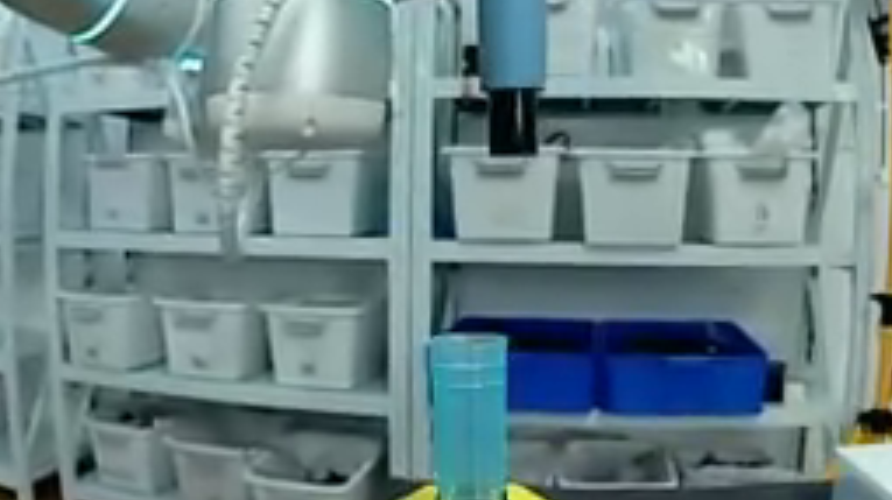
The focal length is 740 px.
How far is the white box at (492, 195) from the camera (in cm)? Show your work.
Real size ≈ 24.9 cm
Endpoints: (452, 195), (554, 195)
Apparent size = 554 - 452 = 102 px
Depth = focal length · real size / apparent size = 740 · 24.9 / 102 = 180.6 cm
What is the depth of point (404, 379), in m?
1.902
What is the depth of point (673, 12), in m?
1.800
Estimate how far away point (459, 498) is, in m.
0.105
